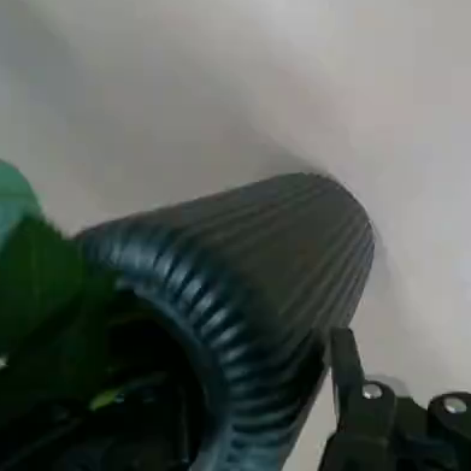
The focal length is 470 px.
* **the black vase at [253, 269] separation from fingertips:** 41 mm
